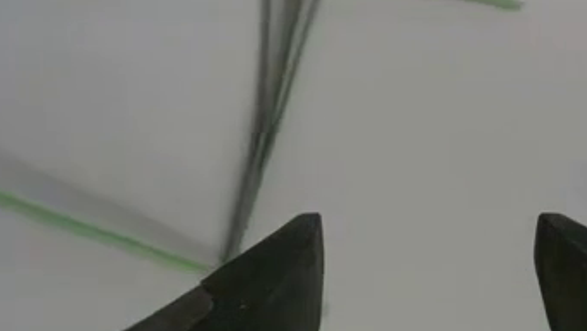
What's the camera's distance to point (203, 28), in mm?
approx. 216 mm

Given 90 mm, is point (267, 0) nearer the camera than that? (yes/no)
no

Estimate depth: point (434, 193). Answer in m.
approx. 0.293 m

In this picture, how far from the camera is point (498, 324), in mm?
approx. 358 mm

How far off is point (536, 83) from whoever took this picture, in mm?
approx. 292 mm

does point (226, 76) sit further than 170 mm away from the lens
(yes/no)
yes

